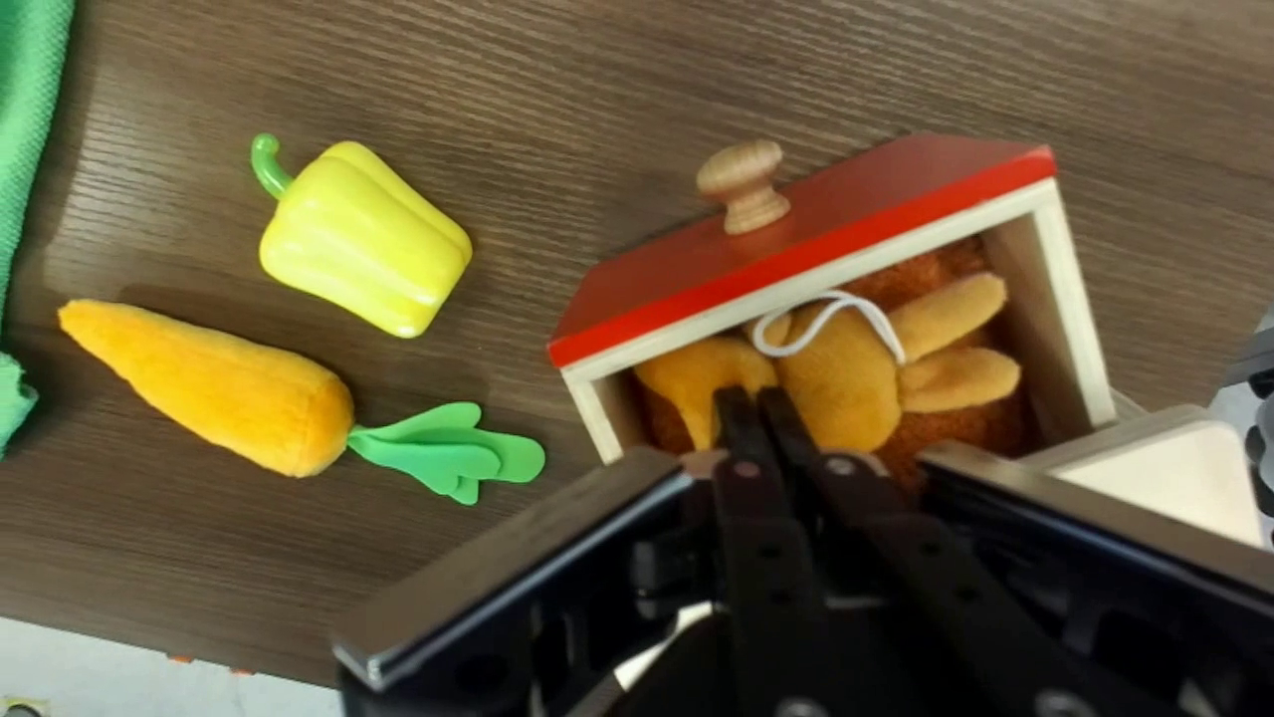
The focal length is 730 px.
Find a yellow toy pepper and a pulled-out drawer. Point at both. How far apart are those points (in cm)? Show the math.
Yellow toy pepper: at (367, 238), depth ≈ 23.2 cm
Pulled-out drawer: at (825, 223), depth ≈ 17.2 cm
Difference across the image ≈ 13.0 cm
Depth difference = 23.2 − 17.2 = 6.0 cm
Total distance = √(difference across the image² + depth difference²) = √(13.0² + 6.0²) = 14.3 cm
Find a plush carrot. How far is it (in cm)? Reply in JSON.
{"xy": [219, 389], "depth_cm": 25.9}
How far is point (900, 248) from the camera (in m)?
0.159
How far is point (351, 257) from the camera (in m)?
0.231
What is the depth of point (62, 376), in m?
0.297
